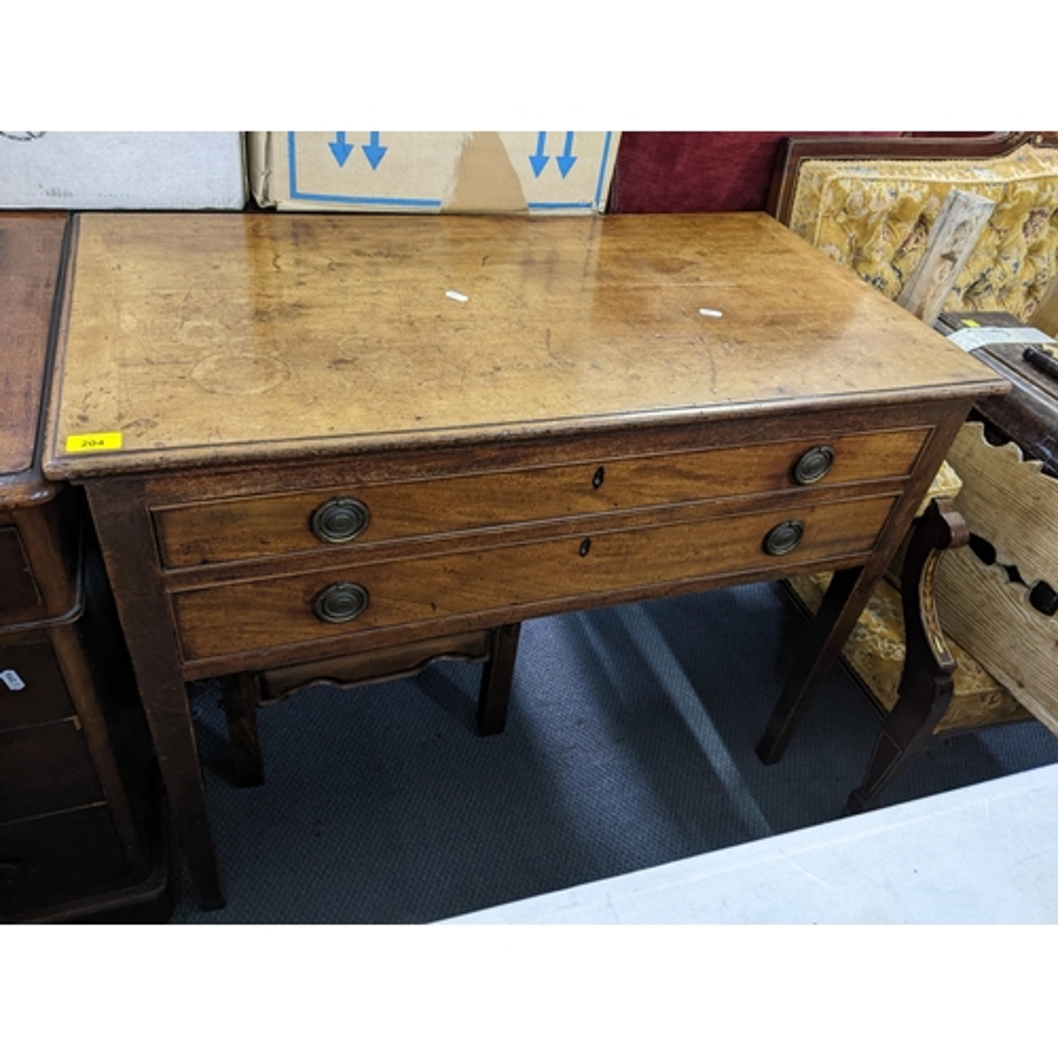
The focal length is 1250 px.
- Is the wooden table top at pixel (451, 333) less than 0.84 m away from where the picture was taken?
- nope
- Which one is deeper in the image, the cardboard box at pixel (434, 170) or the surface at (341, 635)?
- the cardboard box at pixel (434, 170)
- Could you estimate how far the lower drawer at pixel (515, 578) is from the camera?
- 1.46 m
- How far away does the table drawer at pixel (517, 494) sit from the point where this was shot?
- 1.37 m
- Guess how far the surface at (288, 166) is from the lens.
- 1.59 m
